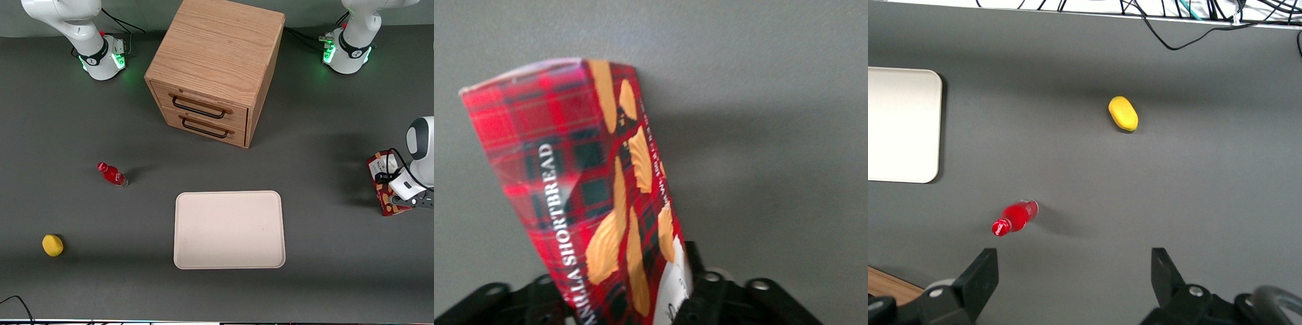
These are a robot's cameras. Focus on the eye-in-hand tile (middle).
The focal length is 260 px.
how much do we translate the arm in the plane perpendicular to the gripper's axis to target the red cookie box at [582, 176]
A. 10 millimetres left, 62 millimetres up B. 10 millimetres left, 62 millimetres down
A
